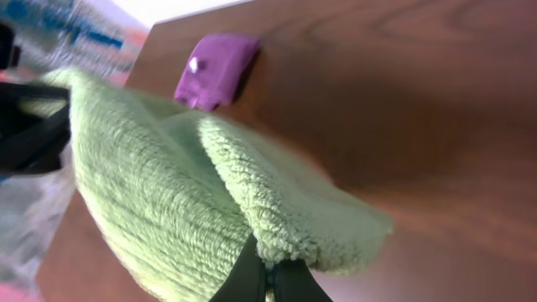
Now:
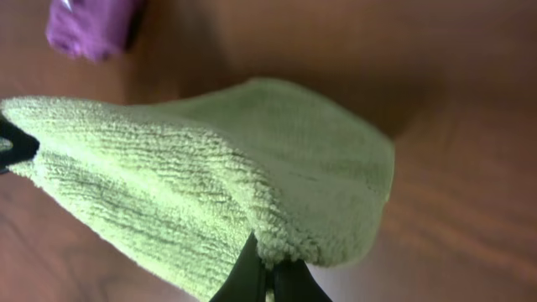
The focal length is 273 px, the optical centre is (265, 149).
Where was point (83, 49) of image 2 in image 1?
[199, 101]
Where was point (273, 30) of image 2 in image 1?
[371, 72]
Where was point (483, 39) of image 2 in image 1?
out of view
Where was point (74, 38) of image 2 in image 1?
[193, 93]
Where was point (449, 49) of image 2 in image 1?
out of view
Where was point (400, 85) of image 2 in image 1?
[521, 105]
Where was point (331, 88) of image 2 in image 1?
[438, 115]
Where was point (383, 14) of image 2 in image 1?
[487, 45]
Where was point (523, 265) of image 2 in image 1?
out of view
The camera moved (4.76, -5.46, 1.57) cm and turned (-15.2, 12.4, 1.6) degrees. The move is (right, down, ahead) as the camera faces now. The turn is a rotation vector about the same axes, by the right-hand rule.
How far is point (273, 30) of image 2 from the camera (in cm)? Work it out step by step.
In image 1: (371, 72)
Lens distortion: small
With the camera's turn undone = (371, 72) rotated by (15.2, -12.4, -1.6) degrees = (312, -10)
Disparity in y = -10 - 30 = -40 px
Pixels from centre = -10 - 149 = -159 px
Depth = (focal length * move down - pixels from centre * move ahead) / disparity = (273 * (-5.46) - (-159) * 1.57) / (-40) = (-1490.58 - (-249.63)) / (-40) = -1240.95 / (-40) = 31.0 cm
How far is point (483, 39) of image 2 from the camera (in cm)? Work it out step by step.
In image 1: out of view, so can't triangulate
Depth by eye: about 23.0 cm
